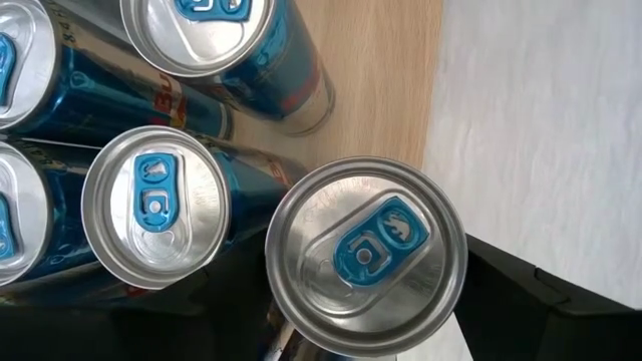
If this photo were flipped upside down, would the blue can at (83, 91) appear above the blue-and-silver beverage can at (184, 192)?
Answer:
no
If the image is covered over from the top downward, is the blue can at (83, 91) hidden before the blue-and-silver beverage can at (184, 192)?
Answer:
yes
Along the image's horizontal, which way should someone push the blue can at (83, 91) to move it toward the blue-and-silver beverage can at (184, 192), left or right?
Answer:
right
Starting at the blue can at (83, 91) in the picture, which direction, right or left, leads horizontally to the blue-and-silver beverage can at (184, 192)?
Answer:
right
